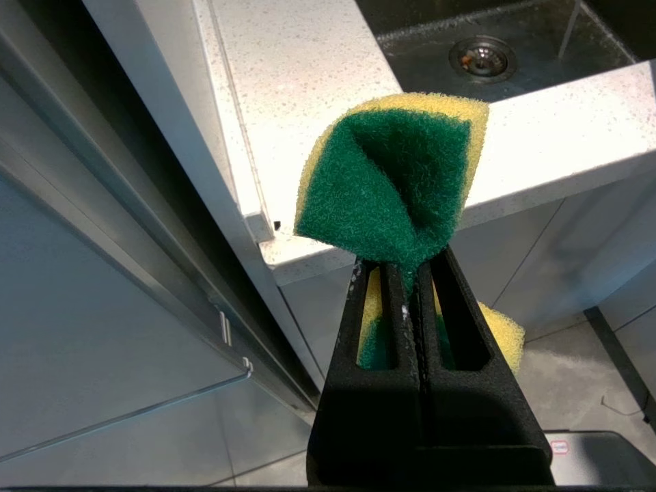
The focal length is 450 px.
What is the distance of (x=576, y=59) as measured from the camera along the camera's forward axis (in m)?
0.75

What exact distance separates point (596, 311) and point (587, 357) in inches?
5.04

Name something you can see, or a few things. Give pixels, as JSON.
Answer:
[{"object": "green-and-yellow sponge", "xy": [390, 184]}]

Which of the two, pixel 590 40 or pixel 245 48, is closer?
pixel 245 48

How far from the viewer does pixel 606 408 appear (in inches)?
41.58

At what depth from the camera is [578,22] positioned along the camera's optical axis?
2.589 feet

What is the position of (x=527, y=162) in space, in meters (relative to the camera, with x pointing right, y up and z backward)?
(0.171, 0.071, -0.368)

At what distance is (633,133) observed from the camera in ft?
1.23

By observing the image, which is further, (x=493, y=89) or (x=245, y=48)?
(x=493, y=89)

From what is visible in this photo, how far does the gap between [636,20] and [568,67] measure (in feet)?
0.42

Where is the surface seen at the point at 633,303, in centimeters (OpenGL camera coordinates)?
(67.5, -12.8, -92.5)

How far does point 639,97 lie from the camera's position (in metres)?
0.39

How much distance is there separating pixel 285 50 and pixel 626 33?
0.65 meters

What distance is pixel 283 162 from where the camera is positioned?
38.8 cm

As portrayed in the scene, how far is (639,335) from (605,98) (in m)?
0.79

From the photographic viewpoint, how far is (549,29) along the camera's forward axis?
790mm

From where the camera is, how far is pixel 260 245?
1.180 feet
